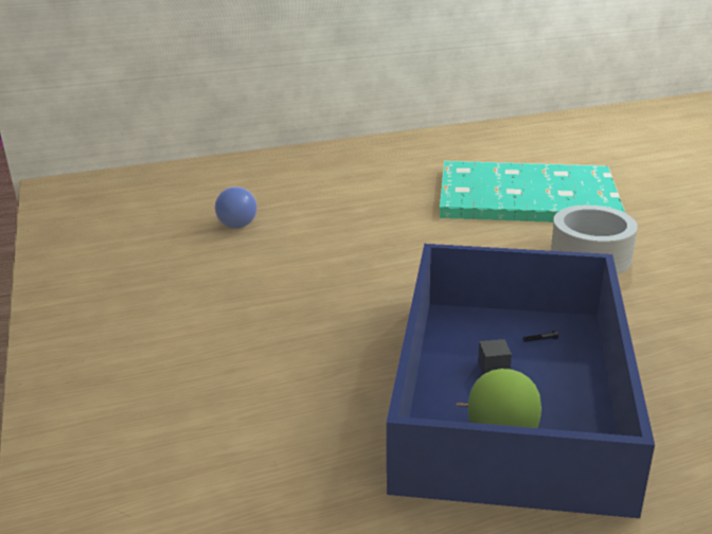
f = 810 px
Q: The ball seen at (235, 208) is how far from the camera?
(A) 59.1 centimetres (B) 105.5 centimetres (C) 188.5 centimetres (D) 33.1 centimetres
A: B
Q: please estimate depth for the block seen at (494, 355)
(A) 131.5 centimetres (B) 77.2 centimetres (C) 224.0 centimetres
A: B
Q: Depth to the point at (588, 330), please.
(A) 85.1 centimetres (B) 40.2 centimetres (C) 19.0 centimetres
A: A
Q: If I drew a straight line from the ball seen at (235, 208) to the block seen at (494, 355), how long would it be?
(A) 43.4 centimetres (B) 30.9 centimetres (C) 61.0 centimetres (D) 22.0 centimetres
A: A
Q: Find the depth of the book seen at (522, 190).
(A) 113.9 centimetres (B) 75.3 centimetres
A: A
